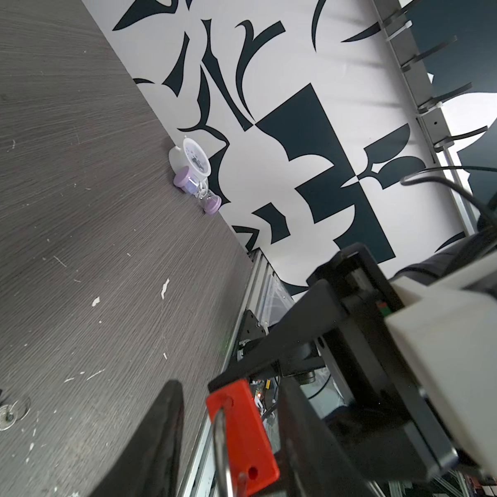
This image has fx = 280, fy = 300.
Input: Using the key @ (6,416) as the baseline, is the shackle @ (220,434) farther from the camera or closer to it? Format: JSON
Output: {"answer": "closer"}
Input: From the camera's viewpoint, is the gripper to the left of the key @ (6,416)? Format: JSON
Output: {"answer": false}
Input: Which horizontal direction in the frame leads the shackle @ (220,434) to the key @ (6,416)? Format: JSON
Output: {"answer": "left"}
